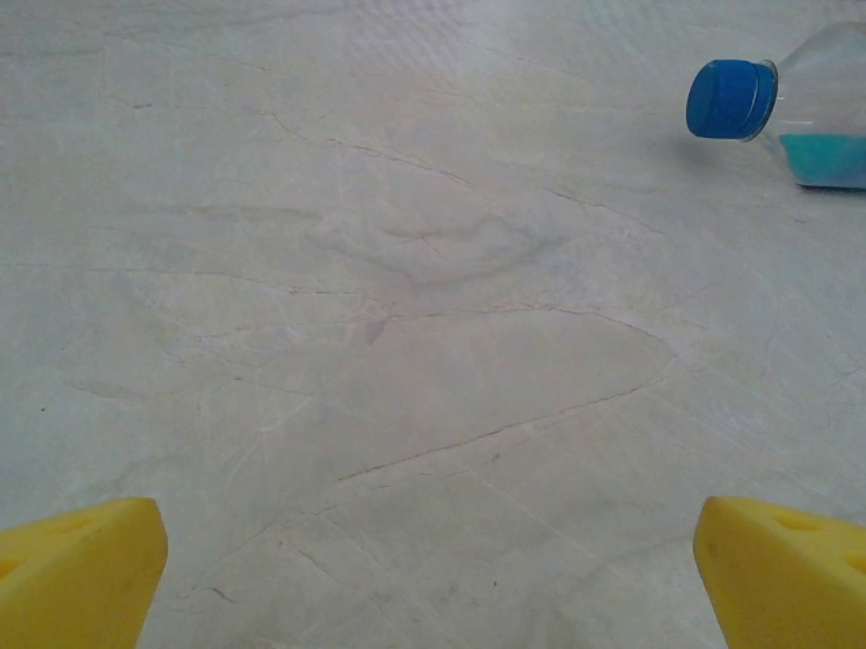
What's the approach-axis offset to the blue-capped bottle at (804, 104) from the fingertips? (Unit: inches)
8.2
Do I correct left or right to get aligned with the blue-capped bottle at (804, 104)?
right
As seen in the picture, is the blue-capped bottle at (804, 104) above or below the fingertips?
above
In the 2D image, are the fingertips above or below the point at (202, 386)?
below
